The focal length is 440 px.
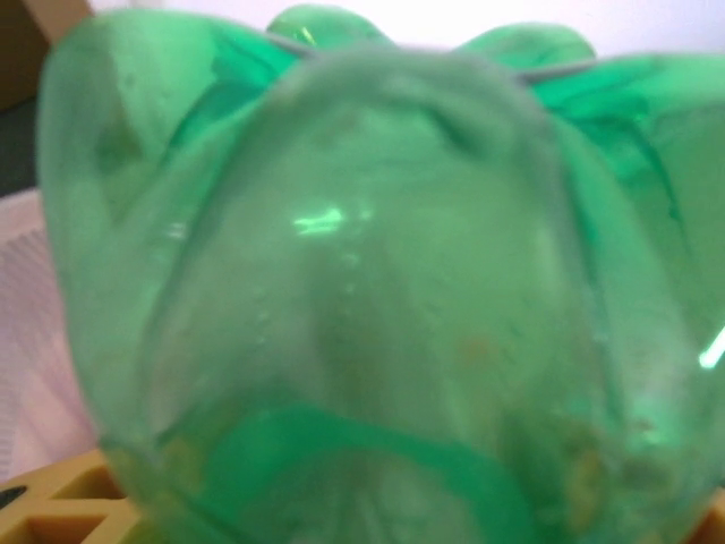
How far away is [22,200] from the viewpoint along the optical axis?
22.4 cm

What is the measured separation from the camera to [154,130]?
0.576 feet

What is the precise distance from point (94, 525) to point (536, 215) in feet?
0.568

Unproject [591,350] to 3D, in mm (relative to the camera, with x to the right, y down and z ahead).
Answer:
(89, 31, 167)

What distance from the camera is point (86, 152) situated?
0.558 feet

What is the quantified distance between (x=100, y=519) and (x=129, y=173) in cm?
14.4

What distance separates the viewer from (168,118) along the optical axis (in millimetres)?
179

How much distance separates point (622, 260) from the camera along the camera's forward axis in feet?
0.637

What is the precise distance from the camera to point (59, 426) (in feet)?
0.977

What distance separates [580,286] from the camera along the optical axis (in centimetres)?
17.5

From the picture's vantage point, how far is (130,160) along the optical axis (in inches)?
6.77

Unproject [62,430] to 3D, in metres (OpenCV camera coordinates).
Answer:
(-0.203, 0.110, 0.300)

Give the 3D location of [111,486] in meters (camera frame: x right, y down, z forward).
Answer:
(-0.040, 0.036, 0.071)

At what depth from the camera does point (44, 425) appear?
11.20 inches
